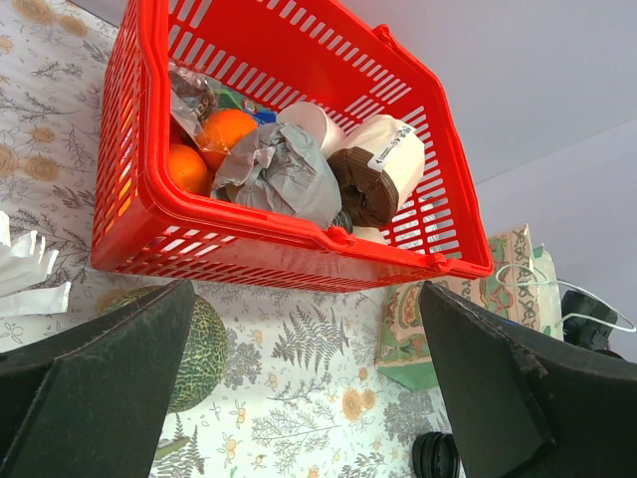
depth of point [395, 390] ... 0.666 metres
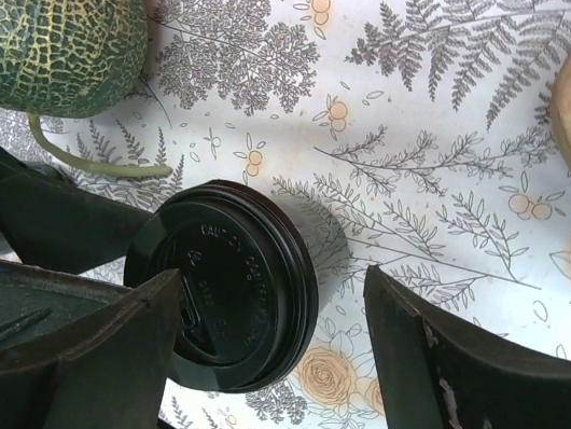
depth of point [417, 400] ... 0.093 metres
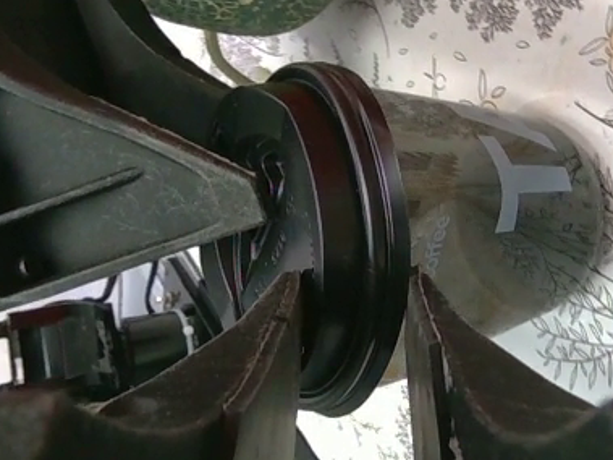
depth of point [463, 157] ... 0.159 metres
